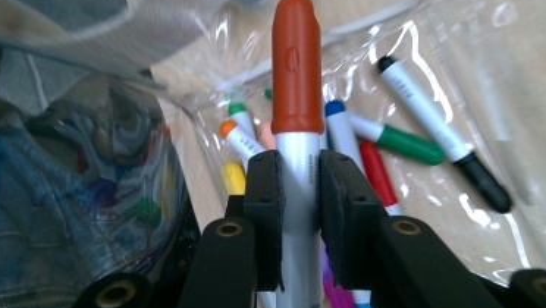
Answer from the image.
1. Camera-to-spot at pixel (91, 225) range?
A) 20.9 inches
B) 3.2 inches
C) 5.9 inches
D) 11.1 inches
D
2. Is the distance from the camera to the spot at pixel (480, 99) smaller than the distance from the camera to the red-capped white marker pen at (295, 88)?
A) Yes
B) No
B
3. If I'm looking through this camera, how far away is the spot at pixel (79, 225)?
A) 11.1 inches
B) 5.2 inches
A
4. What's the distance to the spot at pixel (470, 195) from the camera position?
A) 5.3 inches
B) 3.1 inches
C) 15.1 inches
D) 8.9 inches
D
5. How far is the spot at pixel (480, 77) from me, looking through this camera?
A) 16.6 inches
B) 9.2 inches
B
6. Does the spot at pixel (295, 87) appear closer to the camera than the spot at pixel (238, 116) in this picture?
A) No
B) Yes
B
